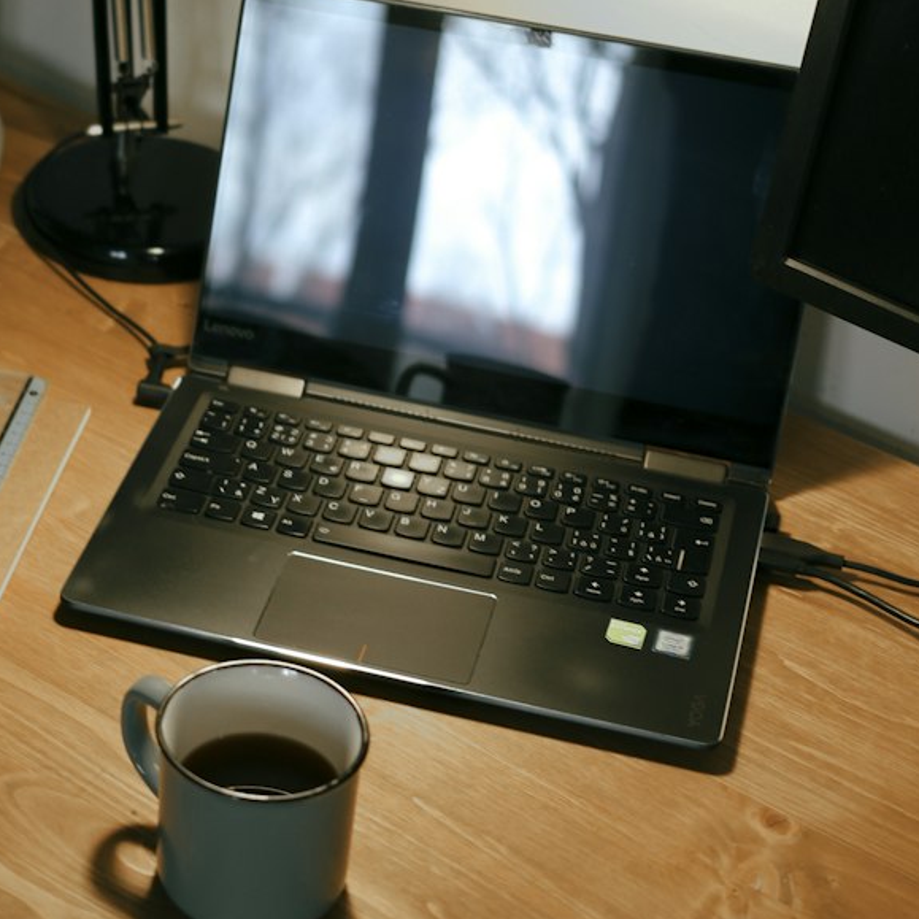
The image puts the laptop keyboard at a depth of 158 cm.
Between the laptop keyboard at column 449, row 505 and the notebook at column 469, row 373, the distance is 11 cm.
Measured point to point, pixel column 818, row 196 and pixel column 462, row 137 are 25 cm apart.
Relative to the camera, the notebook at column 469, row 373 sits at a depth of 167 cm.
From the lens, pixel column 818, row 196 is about 147 cm away.
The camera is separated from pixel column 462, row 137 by 166 cm.
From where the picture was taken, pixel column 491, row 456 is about 162 cm away.
